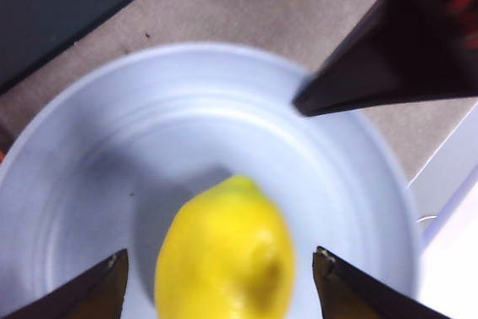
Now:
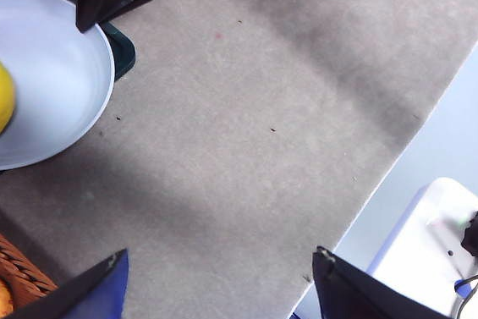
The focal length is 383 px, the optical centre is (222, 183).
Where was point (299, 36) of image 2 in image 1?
out of view
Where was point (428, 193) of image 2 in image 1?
out of view
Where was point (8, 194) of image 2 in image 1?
[16, 113]
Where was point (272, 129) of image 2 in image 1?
hidden
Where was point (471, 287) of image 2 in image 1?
out of view
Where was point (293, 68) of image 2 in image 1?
out of view
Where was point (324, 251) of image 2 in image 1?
on the gripper
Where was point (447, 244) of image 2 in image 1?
out of view
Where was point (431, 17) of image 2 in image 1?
out of view
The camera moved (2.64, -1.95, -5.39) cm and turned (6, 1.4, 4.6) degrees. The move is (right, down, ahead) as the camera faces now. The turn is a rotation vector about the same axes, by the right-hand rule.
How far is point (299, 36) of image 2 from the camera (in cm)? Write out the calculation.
In image 1: out of view, so can't triangulate
Depth by eye ≈ 48.1 cm
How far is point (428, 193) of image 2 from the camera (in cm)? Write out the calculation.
In image 1: out of view, so can't triangulate
Depth by eye ≈ 42.5 cm
